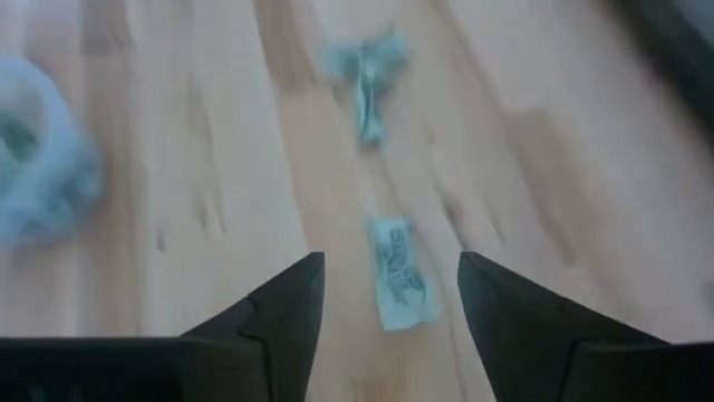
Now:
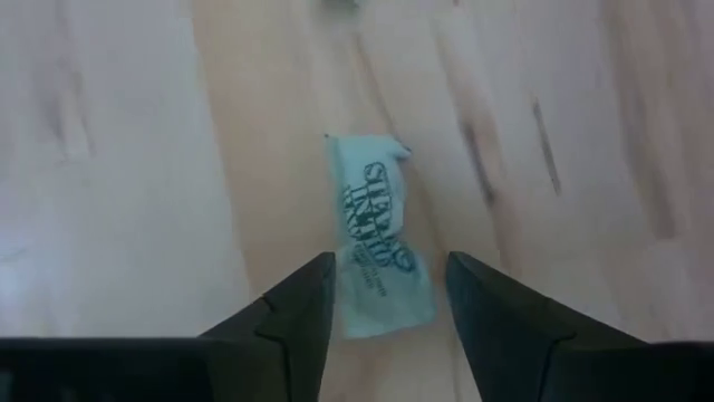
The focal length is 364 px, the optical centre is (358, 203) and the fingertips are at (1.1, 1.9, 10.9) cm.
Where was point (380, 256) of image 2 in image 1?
[402, 282]
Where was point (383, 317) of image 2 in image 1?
[406, 318]
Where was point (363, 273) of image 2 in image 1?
[392, 292]
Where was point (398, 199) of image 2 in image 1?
[410, 249]
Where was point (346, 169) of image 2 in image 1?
[379, 235]
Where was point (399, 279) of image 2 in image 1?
[414, 295]
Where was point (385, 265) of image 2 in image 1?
[405, 286]
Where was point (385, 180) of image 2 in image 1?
[402, 240]
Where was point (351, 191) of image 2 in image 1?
[383, 246]
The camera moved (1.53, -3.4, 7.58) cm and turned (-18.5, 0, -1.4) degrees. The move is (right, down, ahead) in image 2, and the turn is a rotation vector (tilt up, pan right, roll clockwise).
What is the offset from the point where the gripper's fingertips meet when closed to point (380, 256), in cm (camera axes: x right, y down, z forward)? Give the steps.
In image 1: (402, 282)
Lens distortion: small
Without the rotation = (402, 282) rotated by (18.5, 0, 1.4) degrees = (401, 164)
Shift in y = 164 - 256 = -92 px
Pixels from centre = 164 - 203 = -39 px
Depth = (focal length * move down - pixels from centre * move ahead) / shift = (364 * (-3.4) - (-39) * 7.58) / (-92) = (-1237.6 - (-295.62)) / (-92) = -941.98 / (-92) = 10.2 cm
Right of the camera = (x - centre x) * depth / focal length = (380 - 358) * 10.2 / 364 = 0.6 cm
Down from the camera = (y - centre y) * depth / focal length = (256 - 203) * 10.2 / 364 = 1.5 cm
From the fingertips = (right, down, depth) - fingertips = (0.6, 1.5, 10.2) - (1.1, 1.9, 10.9) = (-0.5, -0.4, -0.7) cm
If I closed now, would that point be between the fingertips? yes
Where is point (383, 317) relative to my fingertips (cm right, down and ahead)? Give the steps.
In image 1: (406, 318)
Lens distortion: small
Without the rotation = (406, 318) rotated by (18.5, 0, 1.4) degrees = (402, 198)
Shift in y = 198 - 317 = -119 px
Pixels from centre = 198 - 203 = -5 px
Depth = (focal length * move down - pixels from centre * move ahead) / shift = (364 * (-3.4) - (-5) * 7.58) / (-119) = (-1237.6 - (-37.9)) / (-119) = -1199.7 / (-119) = 10.1 cm
Right of the camera = (x - centre x) * depth / focal length = (383 - 358) * 10.1 / 364 = 0.7 cm
Down from the camera = (y - centre y) * depth / focal length = (317 - 203) * 10.1 / 364 = 3.2 cm
From the fingertips = (right, down, depth) - fingertips = (0.7, 3.2, 10.1) - (1.1, 1.9, 10.9) = (-0.4, 1.3, -0.8) cm
If I closed now, would that point be between the fingertips? yes
